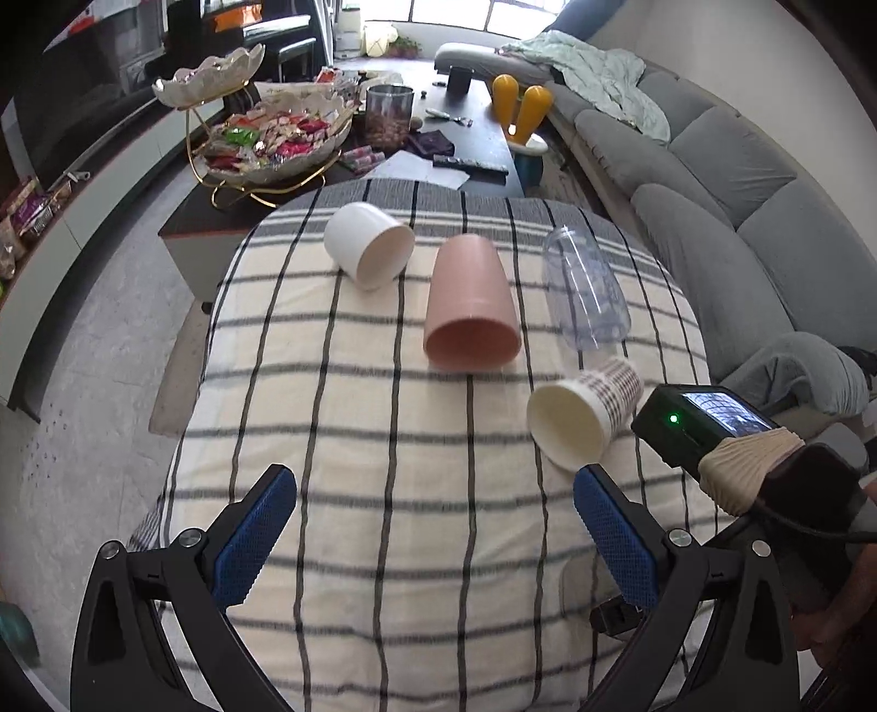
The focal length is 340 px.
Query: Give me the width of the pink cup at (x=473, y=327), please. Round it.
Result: roughly 0.06 meters
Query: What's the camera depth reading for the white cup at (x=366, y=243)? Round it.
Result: roughly 0.26 meters
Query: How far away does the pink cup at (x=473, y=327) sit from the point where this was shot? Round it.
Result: roughly 0.27 meters
